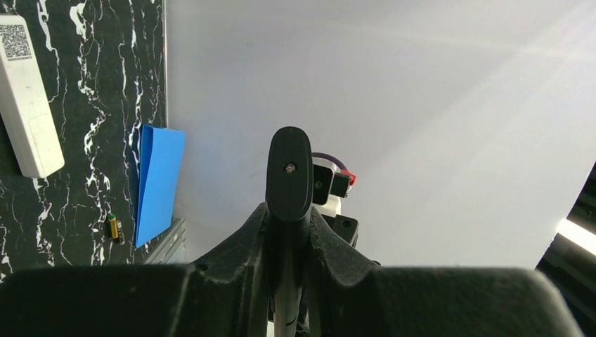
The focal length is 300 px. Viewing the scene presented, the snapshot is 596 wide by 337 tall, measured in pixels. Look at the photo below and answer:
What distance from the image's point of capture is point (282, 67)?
26.10 inches

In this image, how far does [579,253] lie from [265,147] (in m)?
2.458

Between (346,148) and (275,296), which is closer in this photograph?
(275,296)

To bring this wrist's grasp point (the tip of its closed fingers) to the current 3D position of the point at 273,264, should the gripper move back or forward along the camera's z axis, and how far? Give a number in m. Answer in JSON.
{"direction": "back", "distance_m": 0.048}

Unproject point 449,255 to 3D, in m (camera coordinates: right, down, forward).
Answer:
(0.407, 0.219, 0.783)

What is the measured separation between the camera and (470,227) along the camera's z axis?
750mm

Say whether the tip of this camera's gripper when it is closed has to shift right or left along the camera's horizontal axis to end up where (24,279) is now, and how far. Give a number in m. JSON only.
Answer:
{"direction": "left", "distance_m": 0.028}

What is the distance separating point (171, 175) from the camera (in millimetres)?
665

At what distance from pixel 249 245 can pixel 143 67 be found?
21.01 inches

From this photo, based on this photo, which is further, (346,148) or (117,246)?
(346,148)

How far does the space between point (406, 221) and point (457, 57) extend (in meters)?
0.389

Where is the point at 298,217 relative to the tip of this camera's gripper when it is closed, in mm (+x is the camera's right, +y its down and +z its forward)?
(4, -4, -63)

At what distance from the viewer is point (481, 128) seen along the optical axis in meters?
0.669

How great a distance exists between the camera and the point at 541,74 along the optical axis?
0.626m

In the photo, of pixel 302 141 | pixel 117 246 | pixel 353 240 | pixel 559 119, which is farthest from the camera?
pixel 559 119

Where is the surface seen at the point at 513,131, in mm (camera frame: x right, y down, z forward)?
(490, -88, 666)

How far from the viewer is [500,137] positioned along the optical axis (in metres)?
0.672

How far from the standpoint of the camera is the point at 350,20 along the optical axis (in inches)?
24.69

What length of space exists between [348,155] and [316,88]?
0.171 m

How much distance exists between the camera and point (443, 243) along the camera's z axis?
772 millimetres

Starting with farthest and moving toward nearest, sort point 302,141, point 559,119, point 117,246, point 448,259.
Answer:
1. point 448,259
2. point 559,119
3. point 117,246
4. point 302,141

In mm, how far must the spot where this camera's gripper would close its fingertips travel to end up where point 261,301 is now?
68

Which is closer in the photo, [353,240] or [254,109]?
[353,240]

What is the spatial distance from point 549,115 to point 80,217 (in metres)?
0.895

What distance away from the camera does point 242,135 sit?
71.4cm

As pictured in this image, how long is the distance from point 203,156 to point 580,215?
2735 millimetres

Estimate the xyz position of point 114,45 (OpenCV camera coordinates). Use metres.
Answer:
(-0.258, -0.182, 0.437)
